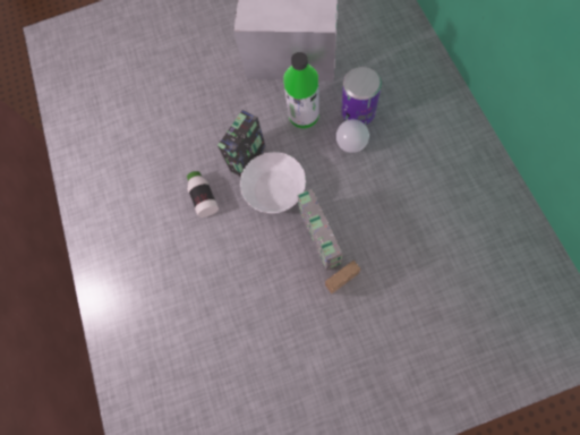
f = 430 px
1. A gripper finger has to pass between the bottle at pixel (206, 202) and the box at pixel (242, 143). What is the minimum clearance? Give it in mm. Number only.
52
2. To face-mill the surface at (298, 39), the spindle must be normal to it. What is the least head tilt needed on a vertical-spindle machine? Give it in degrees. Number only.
90
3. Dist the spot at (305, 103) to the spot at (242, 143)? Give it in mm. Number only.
148
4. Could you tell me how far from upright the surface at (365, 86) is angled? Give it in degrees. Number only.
90
